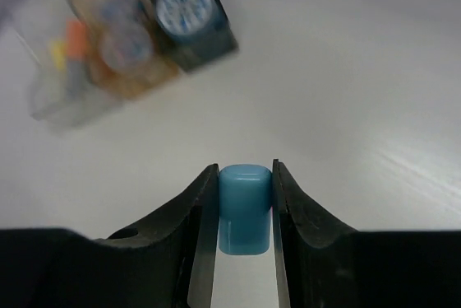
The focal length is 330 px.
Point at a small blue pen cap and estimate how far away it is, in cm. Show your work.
Location: (244, 184)
Edges: (244, 255), (245, 165)
Size in the image = √((245 - 244)² + (255 - 165)²) = 90 px
Actual size ≈ 4.0 cm
Depth = focal length × actual size / size in the image = 330 × 4.0 / 90 = 14.7 cm
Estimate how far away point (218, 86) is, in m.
0.390
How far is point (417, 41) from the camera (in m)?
0.356
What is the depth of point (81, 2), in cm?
38.9
